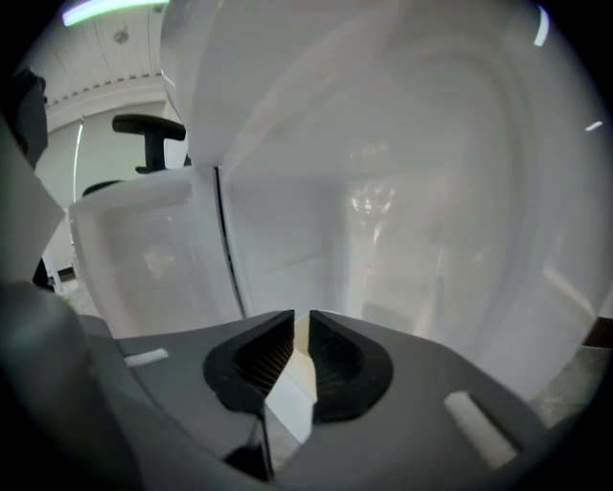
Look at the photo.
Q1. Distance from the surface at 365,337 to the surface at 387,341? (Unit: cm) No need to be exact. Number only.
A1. 1

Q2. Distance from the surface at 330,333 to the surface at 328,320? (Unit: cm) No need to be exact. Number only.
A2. 1

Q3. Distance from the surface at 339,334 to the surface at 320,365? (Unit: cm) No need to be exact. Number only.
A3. 4

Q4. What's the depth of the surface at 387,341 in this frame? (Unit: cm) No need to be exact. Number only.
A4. 6

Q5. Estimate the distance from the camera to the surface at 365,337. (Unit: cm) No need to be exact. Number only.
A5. 6

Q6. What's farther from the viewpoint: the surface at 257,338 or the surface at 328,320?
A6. surface at 328,320

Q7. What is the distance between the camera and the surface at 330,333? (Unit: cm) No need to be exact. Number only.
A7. 8

